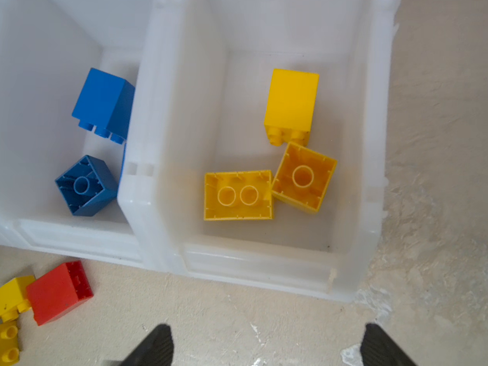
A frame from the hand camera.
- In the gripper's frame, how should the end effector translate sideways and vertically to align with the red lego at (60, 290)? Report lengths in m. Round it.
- left: 0.16 m, down: 0.07 m
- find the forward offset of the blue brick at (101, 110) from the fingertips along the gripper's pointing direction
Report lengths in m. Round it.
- about 0.14 m
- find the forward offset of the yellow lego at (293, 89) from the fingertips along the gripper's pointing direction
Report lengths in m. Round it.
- about 0.13 m
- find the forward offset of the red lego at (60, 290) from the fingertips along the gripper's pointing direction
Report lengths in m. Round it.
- about 0.09 m
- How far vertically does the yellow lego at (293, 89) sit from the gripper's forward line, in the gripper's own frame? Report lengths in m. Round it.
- up: 0.07 m
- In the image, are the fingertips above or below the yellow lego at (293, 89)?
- below
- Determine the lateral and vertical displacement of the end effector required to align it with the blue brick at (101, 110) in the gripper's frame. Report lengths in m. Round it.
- left: 0.12 m, up: 0.05 m
